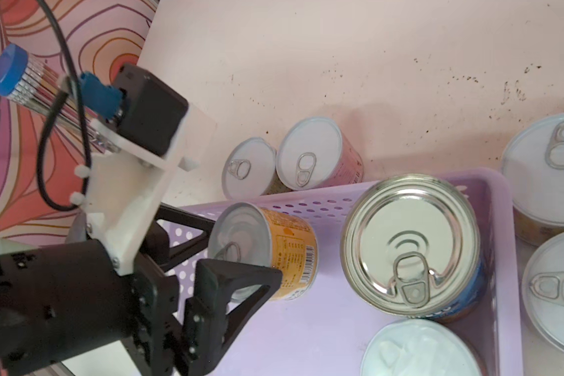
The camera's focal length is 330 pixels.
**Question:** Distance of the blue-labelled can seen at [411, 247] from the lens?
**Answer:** Somewhere near 21.4 cm.

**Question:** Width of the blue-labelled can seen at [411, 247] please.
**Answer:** About 8.9 cm, judging by the image.

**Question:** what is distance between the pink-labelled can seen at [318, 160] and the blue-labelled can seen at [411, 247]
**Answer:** Approximately 15.0 cm.

